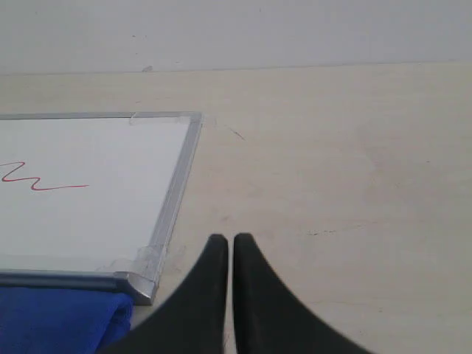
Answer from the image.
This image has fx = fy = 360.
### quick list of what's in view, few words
whiteboard, blue item, tabletop, dark gripper fingers

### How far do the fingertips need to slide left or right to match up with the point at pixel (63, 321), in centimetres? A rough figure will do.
left by 12 cm

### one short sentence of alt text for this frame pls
A gripper hovers over a pale tabletop beside a whiteboard with a red squiggle and a blue item.

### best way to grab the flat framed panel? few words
grip it by the frame edge

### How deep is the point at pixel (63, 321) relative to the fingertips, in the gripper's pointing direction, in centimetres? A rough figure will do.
approximately 10 cm

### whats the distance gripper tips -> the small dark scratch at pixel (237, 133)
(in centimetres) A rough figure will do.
approximately 38 cm

